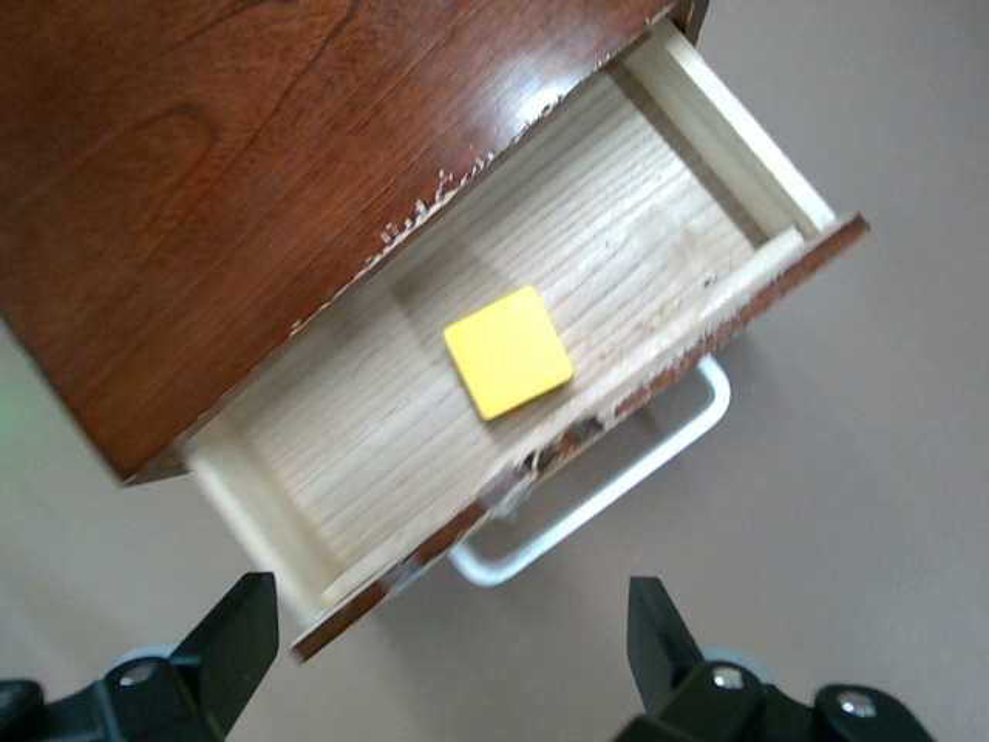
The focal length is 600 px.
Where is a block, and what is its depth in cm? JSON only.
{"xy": [509, 350], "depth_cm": 28.8}
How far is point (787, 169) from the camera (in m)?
0.271
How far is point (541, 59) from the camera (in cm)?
24.9
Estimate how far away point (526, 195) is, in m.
0.336
